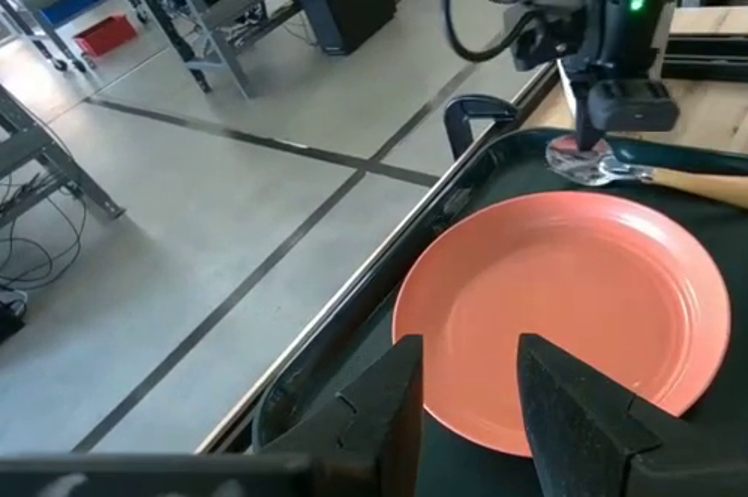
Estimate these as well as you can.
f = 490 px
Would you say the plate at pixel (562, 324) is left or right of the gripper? right
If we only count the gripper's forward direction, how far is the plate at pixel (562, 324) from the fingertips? 266 mm
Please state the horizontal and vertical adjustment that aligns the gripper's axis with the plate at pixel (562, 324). 96 mm right, then 120 mm down
